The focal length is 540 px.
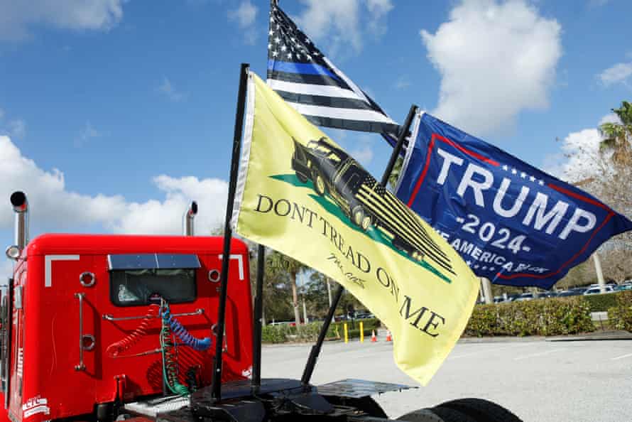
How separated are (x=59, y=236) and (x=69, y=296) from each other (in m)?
0.49

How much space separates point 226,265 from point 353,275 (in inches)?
28.5

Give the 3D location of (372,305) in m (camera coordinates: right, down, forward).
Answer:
(0.26, 0.43, 2.49)

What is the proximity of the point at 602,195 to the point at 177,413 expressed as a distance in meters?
21.9

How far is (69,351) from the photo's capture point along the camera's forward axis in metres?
4.21

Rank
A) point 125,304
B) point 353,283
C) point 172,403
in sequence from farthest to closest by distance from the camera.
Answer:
point 125,304
point 172,403
point 353,283

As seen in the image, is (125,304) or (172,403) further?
(125,304)

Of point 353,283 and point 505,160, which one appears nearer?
point 353,283

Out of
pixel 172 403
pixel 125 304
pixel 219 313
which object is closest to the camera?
pixel 219 313

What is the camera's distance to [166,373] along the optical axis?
4.48 metres

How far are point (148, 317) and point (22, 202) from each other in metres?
1.86

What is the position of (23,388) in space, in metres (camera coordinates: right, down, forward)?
(-2.23, 1.35, 4.11)

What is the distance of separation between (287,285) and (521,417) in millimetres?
49395

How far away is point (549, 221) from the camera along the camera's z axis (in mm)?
3855

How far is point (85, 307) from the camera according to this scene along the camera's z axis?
14.2ft

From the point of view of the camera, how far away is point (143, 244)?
471cm

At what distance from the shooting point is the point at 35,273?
13.6ft

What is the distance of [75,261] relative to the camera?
4.34m

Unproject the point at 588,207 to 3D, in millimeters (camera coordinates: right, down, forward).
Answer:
(1922, -23, 3814)

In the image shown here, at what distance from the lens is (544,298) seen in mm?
19422

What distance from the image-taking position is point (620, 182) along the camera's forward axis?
2088 centimetres

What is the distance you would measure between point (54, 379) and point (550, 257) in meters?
3.84

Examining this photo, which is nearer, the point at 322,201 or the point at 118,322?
the point at 322,201
